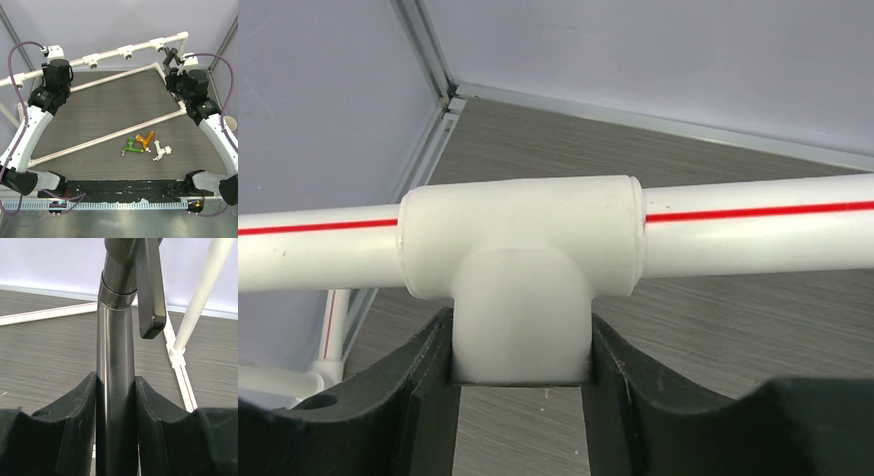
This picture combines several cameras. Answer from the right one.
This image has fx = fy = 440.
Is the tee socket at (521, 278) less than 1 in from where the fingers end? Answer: no
